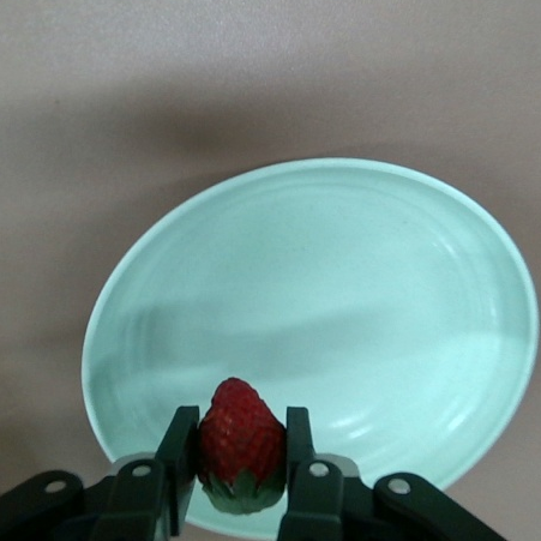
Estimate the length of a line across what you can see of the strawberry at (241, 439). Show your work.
Actual size ~ 4.0 cm
Edge pixels: (241, 380), (241, 514)
Apparent size = 514 - 380 = 134 px
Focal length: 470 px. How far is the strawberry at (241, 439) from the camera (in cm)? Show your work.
Distance = focal length * actual size / apparent size = 470 * 4.0 / 134 = 14.0 cm
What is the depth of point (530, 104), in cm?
19.0
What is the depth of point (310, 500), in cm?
10.4
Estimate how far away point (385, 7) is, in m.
0.169
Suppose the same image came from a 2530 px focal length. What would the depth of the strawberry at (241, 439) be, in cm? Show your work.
Distance = focal length * actual size / apparent size = 2530 * 4.0 / 134 = 75.5 cm
